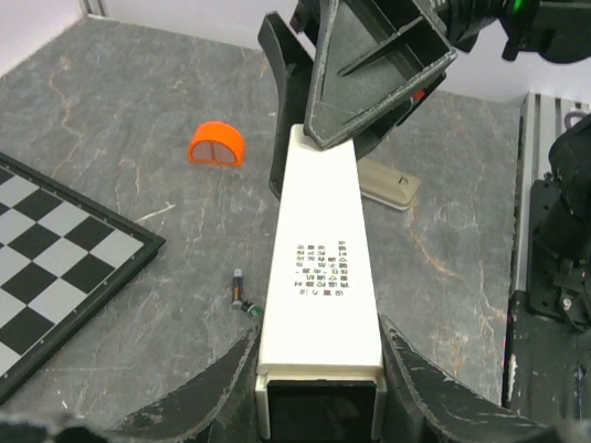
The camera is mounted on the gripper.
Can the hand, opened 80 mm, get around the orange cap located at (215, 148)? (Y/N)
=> Y
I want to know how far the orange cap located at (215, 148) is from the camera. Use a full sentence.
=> The depth of the orange cap located at (215, 148) is 562 mm.
